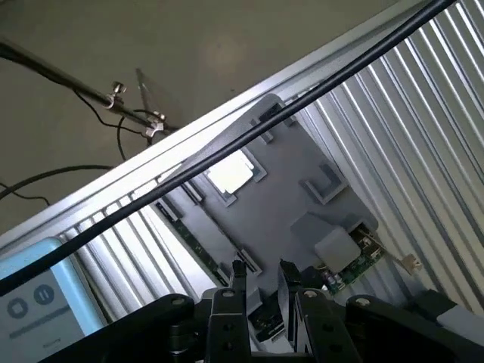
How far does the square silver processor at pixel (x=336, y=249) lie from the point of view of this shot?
23.0 centimeters.
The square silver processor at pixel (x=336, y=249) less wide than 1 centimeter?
No.
